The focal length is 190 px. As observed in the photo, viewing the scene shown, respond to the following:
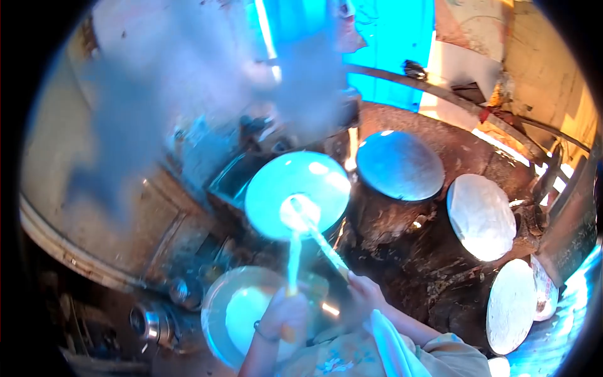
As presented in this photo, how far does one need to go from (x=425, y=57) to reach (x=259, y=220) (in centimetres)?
97.5

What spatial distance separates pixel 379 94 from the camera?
2.925 feet

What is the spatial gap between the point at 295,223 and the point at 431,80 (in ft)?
2.69

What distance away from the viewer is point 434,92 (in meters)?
0.63

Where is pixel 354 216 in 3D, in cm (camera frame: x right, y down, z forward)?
(21.5, 8.5, 104.8)

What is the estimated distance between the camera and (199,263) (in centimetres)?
120.2

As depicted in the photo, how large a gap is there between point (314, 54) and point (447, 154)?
879 mm

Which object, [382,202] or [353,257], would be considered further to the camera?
[353,257]

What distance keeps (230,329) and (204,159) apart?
0.91 m

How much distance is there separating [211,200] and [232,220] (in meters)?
0.26

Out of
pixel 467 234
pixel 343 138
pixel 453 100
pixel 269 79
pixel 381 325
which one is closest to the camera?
pixel 381 325

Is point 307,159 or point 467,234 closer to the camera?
point 467,234

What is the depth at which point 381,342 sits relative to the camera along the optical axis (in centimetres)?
23.6

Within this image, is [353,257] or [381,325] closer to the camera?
[381,325]

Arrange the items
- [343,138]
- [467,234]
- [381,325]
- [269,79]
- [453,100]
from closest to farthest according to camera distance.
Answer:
[381,325] < [467,234] < [453,100] < [343,138] < [269,79]

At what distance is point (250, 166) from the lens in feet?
3.88

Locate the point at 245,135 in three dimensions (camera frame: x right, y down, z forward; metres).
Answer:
(-0.417, -0.392, 1.064)

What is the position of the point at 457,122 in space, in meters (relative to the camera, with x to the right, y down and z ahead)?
(0.728, -0.397, 0.725)

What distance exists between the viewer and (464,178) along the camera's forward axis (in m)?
0.61

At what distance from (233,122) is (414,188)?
1.01m

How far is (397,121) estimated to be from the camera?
917 millimetres

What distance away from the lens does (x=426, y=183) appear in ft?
2.08

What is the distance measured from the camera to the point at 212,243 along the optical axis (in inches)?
50.15
